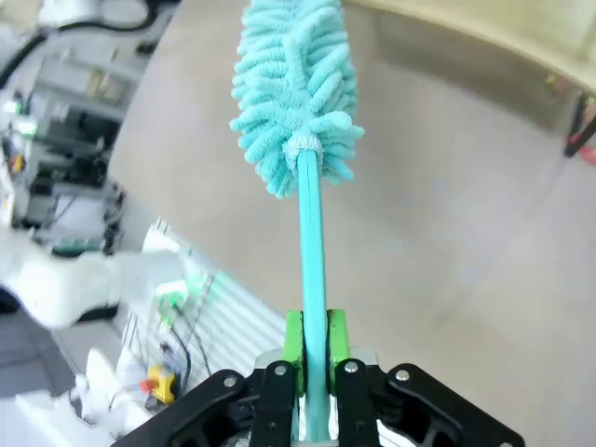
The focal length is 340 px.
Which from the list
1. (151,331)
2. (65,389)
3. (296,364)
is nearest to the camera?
(296,364)

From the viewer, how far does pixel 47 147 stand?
4.958 feet

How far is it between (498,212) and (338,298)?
0.770 feet

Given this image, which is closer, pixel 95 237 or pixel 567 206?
pixel 567 206

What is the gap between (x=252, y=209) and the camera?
51.4 centimetres

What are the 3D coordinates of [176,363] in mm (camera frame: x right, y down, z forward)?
(-301, 335, 767)

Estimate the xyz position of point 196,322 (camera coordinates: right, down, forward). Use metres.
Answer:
(-0.235, 0.216, 0.749)

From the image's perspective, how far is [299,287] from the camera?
0.471 metres

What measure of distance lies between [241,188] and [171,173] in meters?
0.175

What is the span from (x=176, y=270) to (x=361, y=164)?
498 millimetres

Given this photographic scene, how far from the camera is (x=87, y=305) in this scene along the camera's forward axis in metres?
0.526

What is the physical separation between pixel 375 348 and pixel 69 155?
2335 millimetres

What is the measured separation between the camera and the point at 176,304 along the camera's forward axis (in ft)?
2.375

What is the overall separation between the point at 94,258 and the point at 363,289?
0.507m

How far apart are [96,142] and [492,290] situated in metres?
2.215

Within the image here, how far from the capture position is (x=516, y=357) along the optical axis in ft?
1.077

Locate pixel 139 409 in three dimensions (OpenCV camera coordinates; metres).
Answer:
(-0.404, 0.460, 0.716)

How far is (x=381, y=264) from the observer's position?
418 mm

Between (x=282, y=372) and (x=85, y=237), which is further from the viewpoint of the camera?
(x=85, y=237)

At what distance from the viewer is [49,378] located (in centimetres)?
222.8

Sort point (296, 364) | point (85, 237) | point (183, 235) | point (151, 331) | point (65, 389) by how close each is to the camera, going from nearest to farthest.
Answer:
point (296, 364), point (183, 235), point (151, 331), point (85, 237), point (65, 389)

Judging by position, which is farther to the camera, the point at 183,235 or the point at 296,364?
the point at 183,235

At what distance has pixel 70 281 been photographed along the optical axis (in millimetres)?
472
